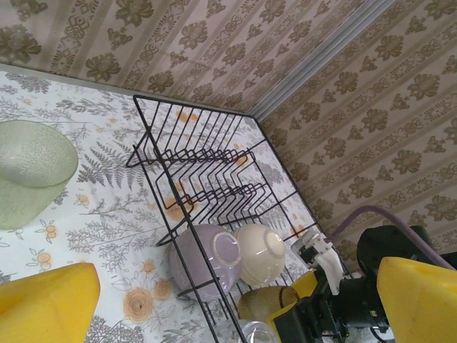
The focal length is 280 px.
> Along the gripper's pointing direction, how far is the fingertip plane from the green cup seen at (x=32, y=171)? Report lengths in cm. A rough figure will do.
I'd say 23 cm.
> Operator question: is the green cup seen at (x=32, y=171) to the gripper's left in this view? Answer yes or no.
Yes.
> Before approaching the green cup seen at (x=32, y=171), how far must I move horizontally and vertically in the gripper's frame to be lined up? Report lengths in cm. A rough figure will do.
It's 25 cm left and 7 cm down in the gripper's frame.
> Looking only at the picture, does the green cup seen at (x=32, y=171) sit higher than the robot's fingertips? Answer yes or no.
Yes.
